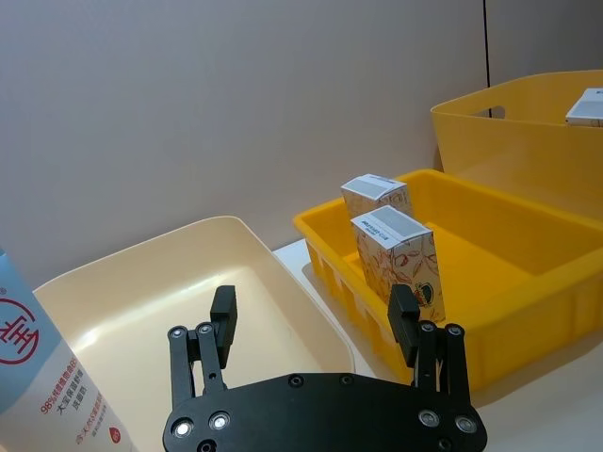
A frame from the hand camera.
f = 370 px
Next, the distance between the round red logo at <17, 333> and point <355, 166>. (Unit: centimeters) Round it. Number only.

43

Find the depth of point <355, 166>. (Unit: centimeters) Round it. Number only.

53

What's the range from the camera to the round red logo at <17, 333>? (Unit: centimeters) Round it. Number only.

20

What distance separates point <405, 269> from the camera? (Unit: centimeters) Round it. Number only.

25

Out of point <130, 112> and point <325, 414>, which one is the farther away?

point <130, 112>

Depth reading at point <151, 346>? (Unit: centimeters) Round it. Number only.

39

